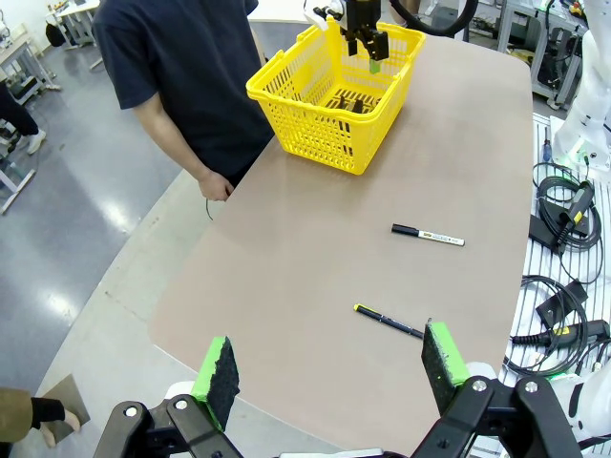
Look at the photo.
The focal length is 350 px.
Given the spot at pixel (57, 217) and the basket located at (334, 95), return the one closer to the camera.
the basket located at (334, 95)

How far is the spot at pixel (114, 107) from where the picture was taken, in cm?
263.2 cm

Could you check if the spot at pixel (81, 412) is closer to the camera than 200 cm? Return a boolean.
true

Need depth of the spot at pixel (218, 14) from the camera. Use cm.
64.1 cm

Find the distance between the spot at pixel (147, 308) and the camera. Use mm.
1565 mm

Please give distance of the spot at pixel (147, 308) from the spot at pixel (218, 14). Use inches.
54.8 in

